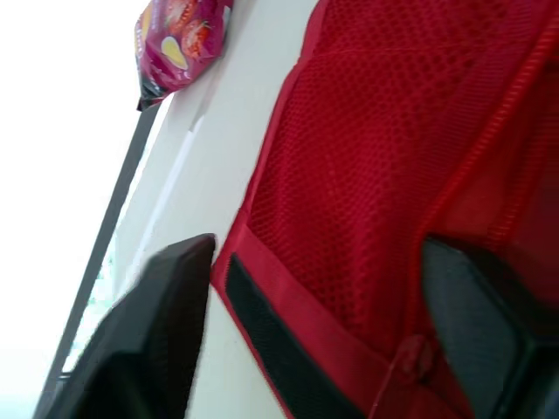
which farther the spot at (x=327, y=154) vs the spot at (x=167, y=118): the spot at (x=167, y=118)
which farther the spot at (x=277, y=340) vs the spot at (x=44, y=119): the spot at (x=44, y=119)
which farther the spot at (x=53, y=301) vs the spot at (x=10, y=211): the spot at (x=53, y=301)
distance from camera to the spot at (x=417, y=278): 0.09 m
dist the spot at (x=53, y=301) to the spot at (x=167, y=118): 0.65 m
